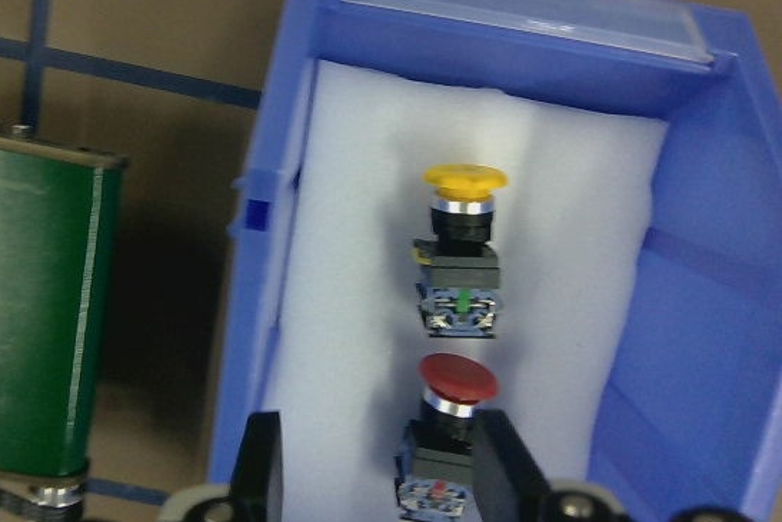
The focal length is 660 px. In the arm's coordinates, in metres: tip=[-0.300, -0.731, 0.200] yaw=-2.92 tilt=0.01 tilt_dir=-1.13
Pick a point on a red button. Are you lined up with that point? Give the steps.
Red button: at (456, 379)
Where the gripper would land: (353, 288)
Offset right in the image ≈ 0.048 m
Offset up in the image ≈ -0.040 m
Image right, in the arm's axes = (cos(yaw), sin(yaw)) = (cos(-2.92), sin(-2.92)) = (-0.976, -0.220)
Image up, in the arm's axes = (-sin(yaw), cos(yaw)) = (0.220, -0.976)
Move = offset right * image right + offset up * image up = 0.048 * (-0.976, -0.220) + (-0.040) * (0.220, -0.976) = (-0.056, 0.028) m
New position = tip + move = (-0.300, -0.731) + (-0.056, 0.028) = (-0.356, -0.703) m
Length of the move = sqrt((-0.056)^2 + 0.028^2) = 0.063 m
Lined up (within 0.02 m)? 0.063 >= 0.02, so no
